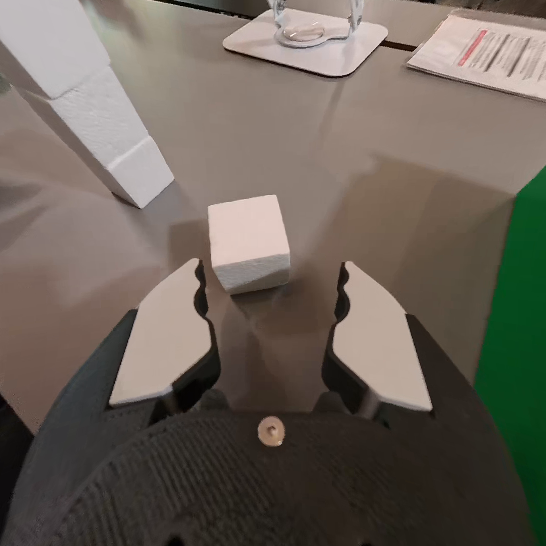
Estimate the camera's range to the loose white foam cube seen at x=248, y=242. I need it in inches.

It's about 5.6in away.

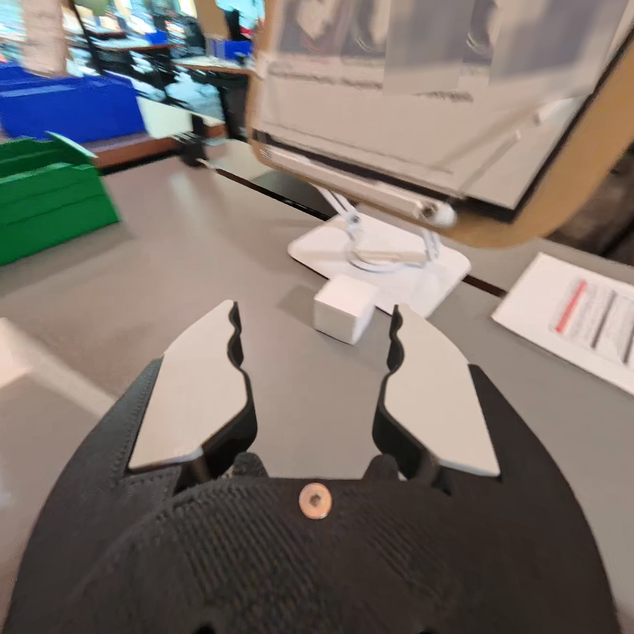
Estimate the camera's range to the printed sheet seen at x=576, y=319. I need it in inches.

It's about 11.9in away.

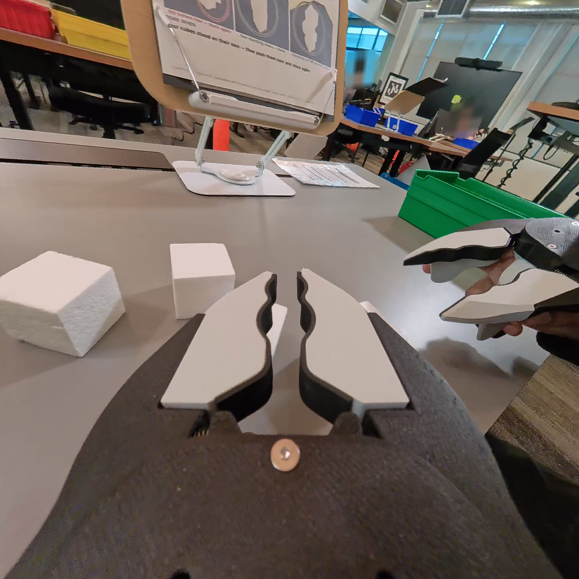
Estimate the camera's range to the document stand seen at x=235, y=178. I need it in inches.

It's about 19.3in away.

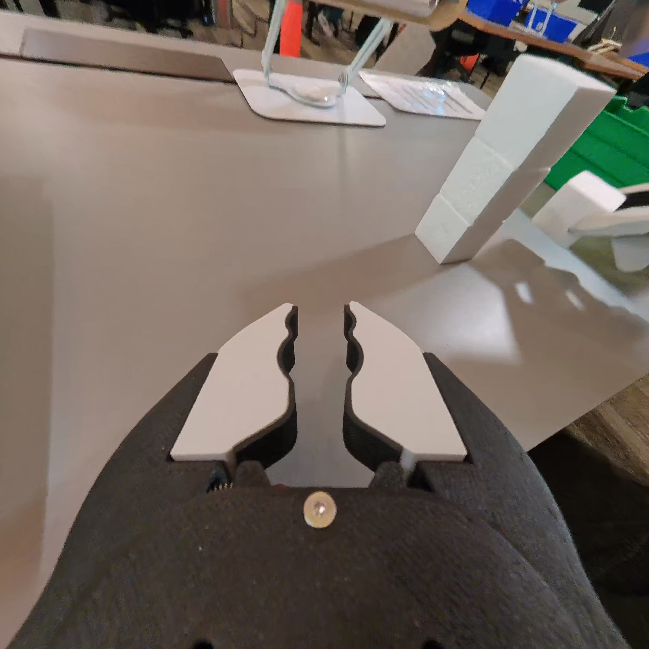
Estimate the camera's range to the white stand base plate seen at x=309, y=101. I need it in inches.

It's about 16.7in away.

